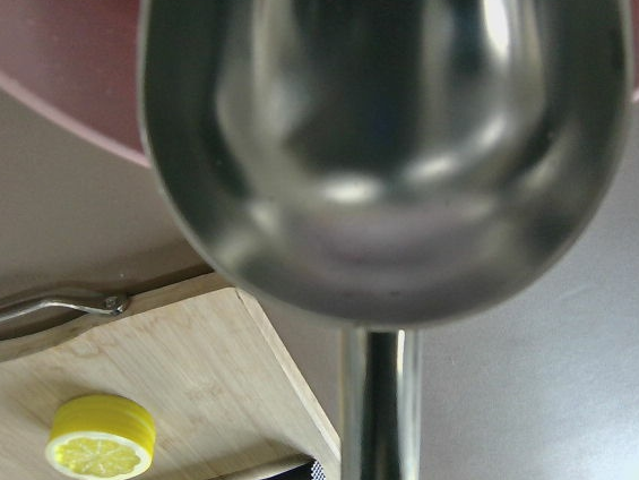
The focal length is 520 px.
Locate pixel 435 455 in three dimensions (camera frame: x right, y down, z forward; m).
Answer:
(0.091, 0.168, 0.405)

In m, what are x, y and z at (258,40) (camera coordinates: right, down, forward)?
(-0.012, -0.038, 0.099)

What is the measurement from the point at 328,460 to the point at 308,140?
1.060 feet

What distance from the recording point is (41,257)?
0.856 ft

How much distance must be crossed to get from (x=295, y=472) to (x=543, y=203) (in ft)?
1.017

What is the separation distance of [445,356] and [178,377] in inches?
6.43

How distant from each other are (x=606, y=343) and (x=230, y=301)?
0.799 feet

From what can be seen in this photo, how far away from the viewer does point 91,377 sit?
29.3 centimetres

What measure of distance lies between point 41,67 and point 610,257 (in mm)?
283

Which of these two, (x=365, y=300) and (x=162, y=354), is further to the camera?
(x=162, y=354)

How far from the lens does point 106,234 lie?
0.255 meters

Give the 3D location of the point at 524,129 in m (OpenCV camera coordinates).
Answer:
(0.038, -0.021, 0.097)

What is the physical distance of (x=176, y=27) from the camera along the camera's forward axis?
101 mm

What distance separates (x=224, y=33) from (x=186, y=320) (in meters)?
0.195

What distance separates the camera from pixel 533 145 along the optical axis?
9.8cm

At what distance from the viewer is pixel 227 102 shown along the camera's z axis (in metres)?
0.100

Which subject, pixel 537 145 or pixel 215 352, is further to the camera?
pixel 215 352

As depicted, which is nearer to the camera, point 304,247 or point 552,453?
point 304,247

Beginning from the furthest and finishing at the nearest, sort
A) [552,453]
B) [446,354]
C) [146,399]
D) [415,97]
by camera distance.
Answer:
[552,453]
[446,354]
[146,399]
[415,97]

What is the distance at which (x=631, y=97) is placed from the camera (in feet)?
0.334

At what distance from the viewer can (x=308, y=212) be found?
97 millimetres

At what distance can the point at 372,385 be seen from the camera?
0.102 meters

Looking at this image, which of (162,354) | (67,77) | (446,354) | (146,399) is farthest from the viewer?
(446,354)
